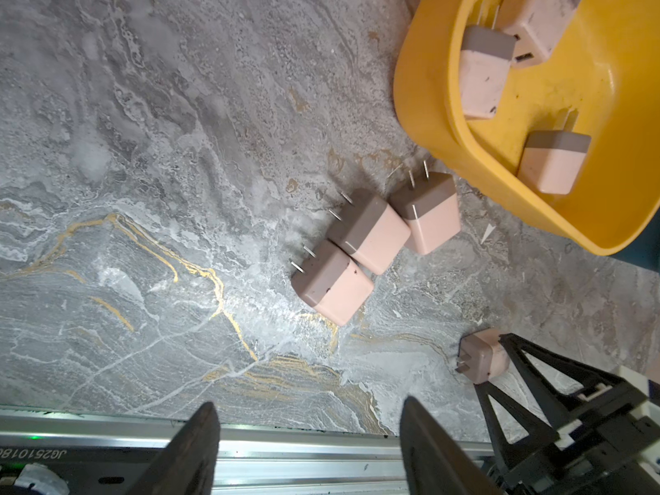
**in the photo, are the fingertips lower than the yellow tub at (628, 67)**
yes

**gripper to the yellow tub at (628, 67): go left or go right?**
right

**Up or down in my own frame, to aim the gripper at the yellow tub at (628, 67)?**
up

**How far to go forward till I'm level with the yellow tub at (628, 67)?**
21.2 centimetres

